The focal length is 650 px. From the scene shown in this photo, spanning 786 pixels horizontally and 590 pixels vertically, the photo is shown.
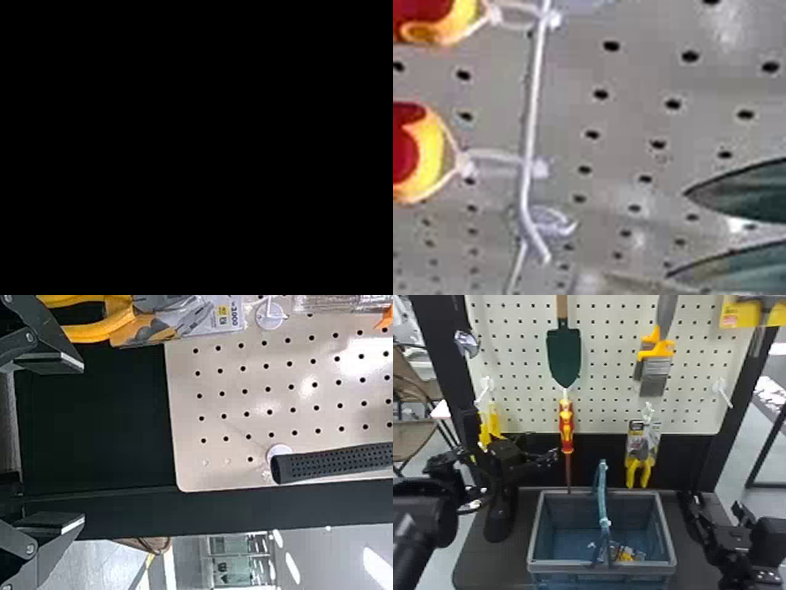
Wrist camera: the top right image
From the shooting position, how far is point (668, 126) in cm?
28.6

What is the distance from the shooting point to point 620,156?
307mm

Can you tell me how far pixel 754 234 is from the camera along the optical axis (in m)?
0.355

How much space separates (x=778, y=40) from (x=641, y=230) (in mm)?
153

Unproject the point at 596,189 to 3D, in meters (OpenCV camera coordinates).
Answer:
(0.002, 0.021, 0.334)

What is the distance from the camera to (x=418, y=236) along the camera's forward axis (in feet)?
1.328

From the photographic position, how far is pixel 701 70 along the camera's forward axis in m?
0.255

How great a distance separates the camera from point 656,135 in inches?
11.48

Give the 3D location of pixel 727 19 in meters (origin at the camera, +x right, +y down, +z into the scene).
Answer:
(0.047, -0.045, 0.234)

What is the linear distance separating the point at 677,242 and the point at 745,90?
0.130 metres

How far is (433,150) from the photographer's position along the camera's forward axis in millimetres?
171

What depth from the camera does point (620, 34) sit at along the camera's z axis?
0.796 ft

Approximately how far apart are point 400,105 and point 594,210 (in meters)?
0.191

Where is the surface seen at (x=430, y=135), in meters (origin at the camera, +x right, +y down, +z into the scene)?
(-0.043, -0.003, 0.171)

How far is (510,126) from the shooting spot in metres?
0.297

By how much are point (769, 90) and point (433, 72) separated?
0.443 ft

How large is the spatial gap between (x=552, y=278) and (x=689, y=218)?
0.121 m

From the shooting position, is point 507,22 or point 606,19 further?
point 606,19

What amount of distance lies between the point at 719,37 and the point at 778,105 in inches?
1.78
